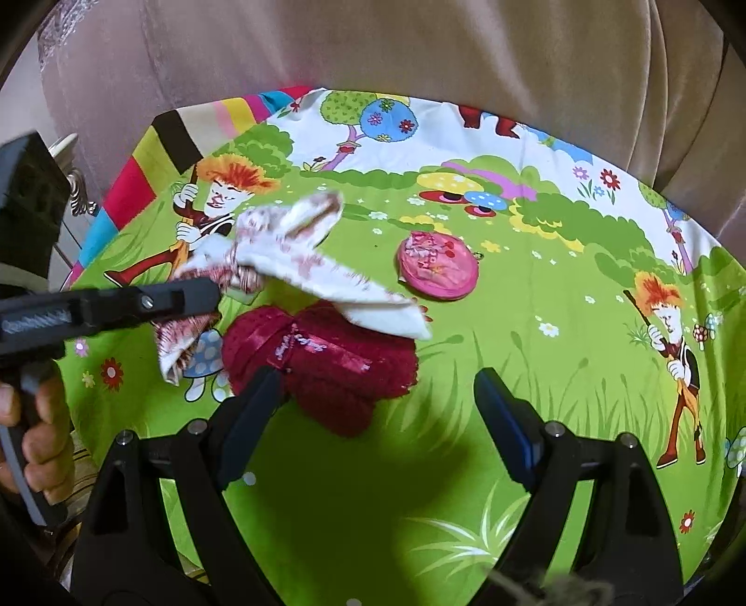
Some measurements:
Before I do anything, I need to know how wide the round pink pouch near x=437, y=273 is. Roughly is fine.
=> Approximately 7 cm.
